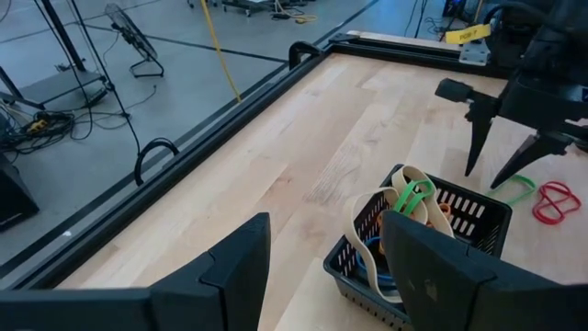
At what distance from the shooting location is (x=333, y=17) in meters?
3.848

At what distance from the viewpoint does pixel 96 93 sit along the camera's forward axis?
235.7cm

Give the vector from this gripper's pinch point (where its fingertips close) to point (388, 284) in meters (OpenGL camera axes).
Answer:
(0.069, -0.081, -0.145)

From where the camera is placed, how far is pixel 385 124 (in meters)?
0.464

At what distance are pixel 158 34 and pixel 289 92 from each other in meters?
3.742

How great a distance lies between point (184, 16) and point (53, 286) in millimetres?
4642

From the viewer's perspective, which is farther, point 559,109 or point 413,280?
point 559,109

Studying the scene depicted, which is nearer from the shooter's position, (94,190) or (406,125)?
(406,125)

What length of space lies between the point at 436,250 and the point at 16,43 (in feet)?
15.317

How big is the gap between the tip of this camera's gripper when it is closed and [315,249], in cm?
19.6

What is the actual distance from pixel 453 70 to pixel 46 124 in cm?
251.4

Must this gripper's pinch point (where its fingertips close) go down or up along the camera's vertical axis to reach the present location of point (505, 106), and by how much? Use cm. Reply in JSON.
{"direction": "up", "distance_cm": 8.0}

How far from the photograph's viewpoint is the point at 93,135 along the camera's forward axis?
6.467ft

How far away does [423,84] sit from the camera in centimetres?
56.3

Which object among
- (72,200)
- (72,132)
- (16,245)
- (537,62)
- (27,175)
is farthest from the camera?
(72,132)

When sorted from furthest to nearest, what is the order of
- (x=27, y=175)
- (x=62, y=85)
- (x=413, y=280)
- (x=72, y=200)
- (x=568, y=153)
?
(x=62, y=85) → (x=27, y=175) → (x=72, y=200) → (x=568, y=153) → (x=413, y=280)

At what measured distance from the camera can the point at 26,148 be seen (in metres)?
1.888

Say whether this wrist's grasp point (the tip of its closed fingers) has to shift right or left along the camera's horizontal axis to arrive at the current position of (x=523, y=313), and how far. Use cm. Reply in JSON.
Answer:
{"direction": "right", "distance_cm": 2.6}

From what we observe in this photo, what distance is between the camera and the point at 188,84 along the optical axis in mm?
2525

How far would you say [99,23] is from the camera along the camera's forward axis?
3.564 m

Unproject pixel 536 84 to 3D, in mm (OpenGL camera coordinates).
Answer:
(219, 77, -268)

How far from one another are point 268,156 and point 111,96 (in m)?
2.527

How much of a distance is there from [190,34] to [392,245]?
13.191ft

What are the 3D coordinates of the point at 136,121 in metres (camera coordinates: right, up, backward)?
(-1.131, 0.331, -2.091)

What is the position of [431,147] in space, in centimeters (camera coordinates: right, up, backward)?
(18.9, 3.0, -41.5)

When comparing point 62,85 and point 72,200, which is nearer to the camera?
point 72,200

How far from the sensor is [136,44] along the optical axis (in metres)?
2.618
